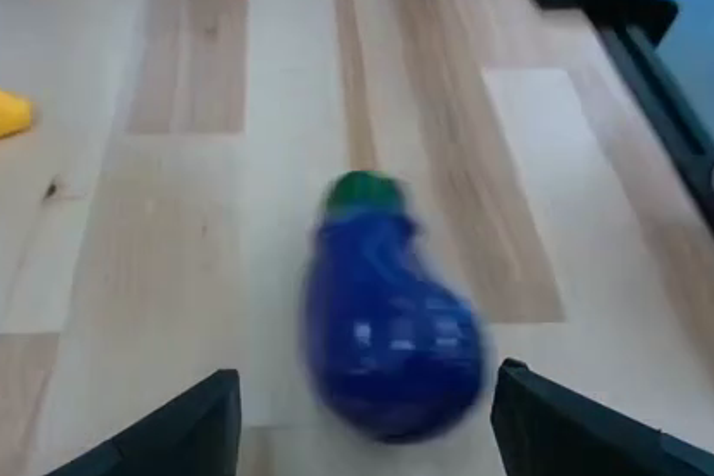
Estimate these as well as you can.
<question>How far ahead along the tool axis is the black frame rail at pixel [651, 81] from the TCP? Answer in meters.</question>
<answer>Roughly 0.128 m.</answer>
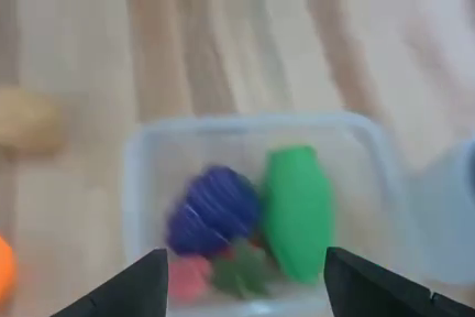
<question>How far ahead along the tool axis is the ribbed purple toy fruit from the TCP? Answer in meters.</question>
<answer>Roughly 0.099 m.</answer>
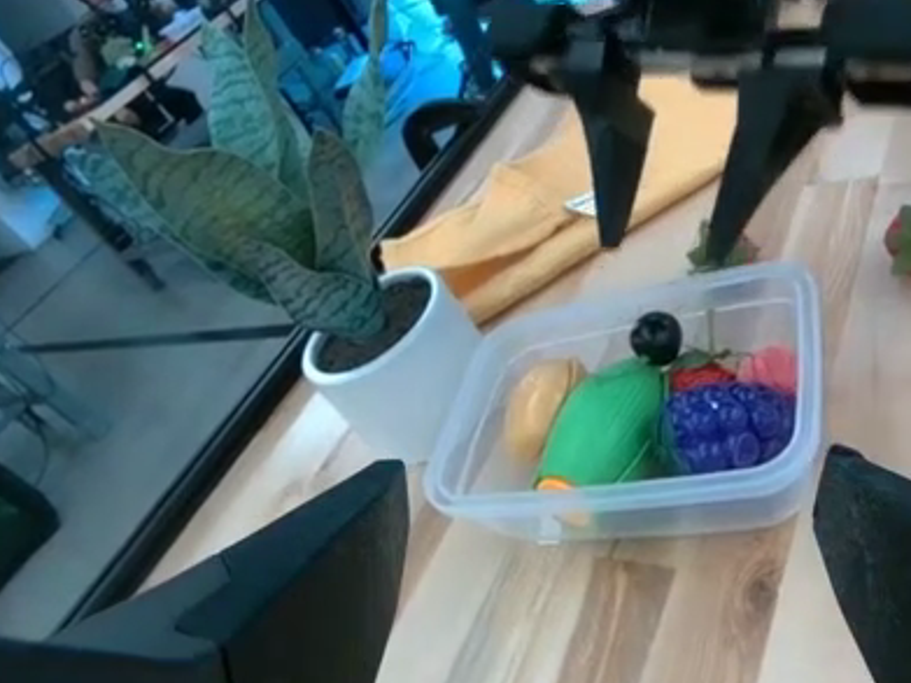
<question>How far ahead along the tool axis is the tupperware at pixel [627, 406] from the TCP? Answer in meters.</question>
<answer>Roughly 0.211 m.</answer>
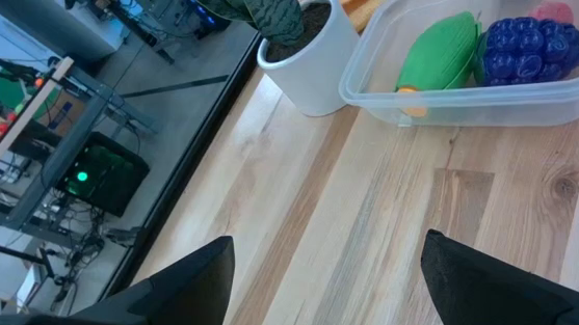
<question>How far ahead along the tool axis is the tupperware at pixel [468, 93] from the TCP? Answer in meters.</question>
<answer>Roughly 0.110 m.</answer>
